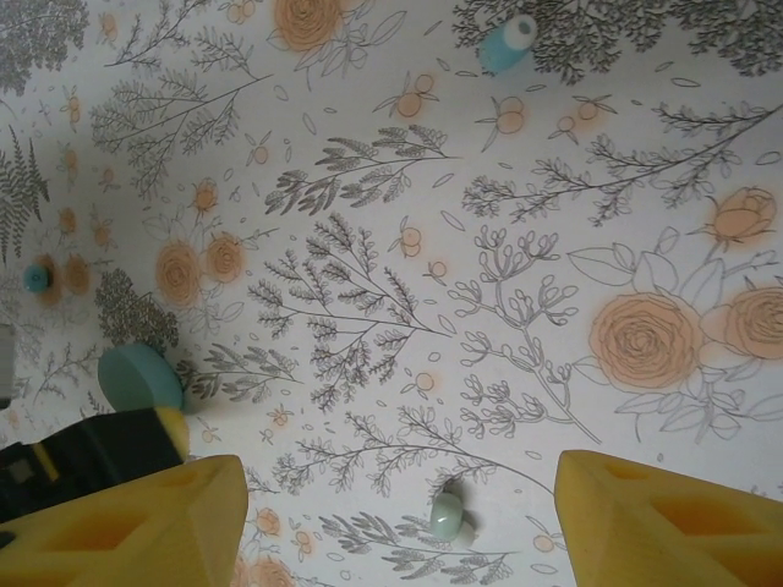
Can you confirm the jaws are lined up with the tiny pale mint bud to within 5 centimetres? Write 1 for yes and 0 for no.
0
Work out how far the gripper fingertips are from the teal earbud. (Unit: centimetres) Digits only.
16.1
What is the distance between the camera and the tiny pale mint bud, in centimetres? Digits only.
22.1
